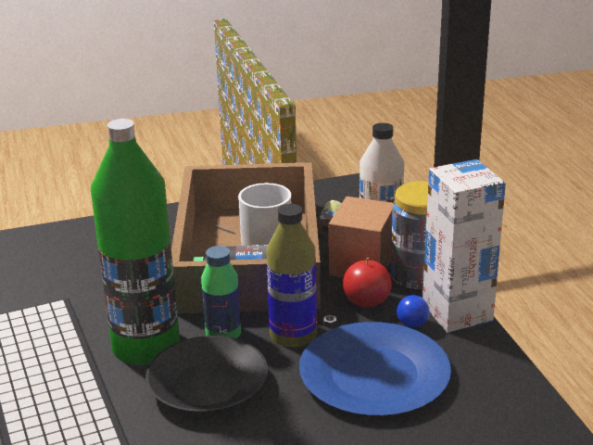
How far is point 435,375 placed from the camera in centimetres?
123.0

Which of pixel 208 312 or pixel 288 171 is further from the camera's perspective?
pixel 288 171

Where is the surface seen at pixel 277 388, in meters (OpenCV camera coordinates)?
(-0.023, 0.202, 1.232)

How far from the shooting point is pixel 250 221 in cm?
145.5

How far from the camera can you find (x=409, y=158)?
368.5 centimetres

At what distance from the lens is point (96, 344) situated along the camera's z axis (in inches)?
51.94

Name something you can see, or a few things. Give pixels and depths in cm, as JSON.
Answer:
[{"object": "bottle", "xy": [220, 294], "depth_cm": 128.0}]

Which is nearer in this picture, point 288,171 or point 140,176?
point 140,176

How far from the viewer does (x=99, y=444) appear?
1.127 m

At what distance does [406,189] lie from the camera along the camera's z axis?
1.385 m

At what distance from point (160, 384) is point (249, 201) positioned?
1.221ft

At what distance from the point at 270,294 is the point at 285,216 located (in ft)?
0.378

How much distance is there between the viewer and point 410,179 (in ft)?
11.607

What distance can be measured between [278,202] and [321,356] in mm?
316

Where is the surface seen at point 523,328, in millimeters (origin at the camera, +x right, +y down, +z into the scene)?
(615, 288, 2753)

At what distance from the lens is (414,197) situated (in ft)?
4.481

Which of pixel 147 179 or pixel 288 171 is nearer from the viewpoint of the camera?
pixel 147 179

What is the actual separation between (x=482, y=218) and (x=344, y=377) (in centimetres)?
26.0
